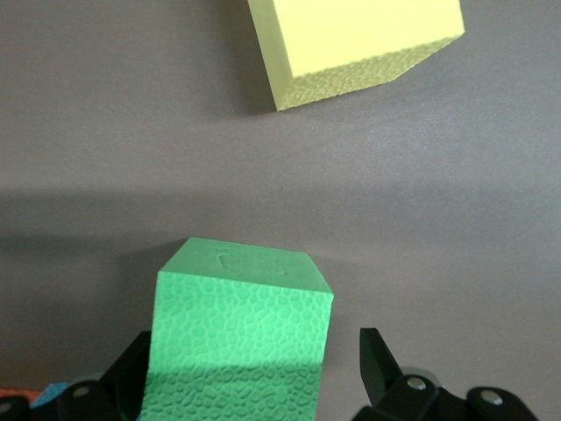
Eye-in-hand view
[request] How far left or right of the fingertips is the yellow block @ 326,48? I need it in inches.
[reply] Around 1.0 in right.
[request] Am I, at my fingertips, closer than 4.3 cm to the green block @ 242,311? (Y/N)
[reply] N
